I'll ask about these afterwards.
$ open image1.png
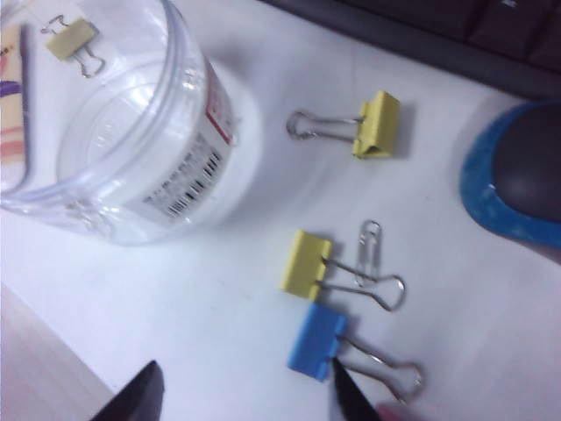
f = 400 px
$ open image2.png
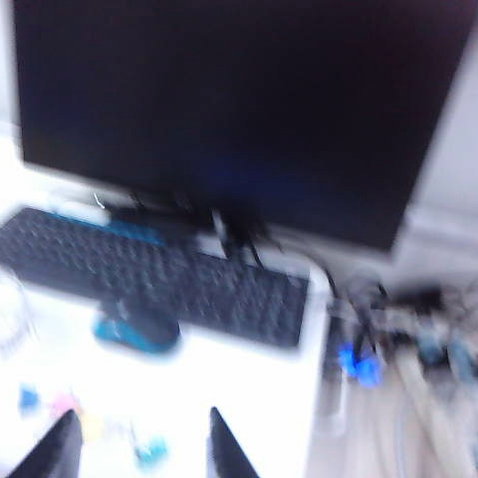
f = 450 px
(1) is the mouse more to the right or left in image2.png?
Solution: left
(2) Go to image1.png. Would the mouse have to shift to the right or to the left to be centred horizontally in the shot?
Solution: left
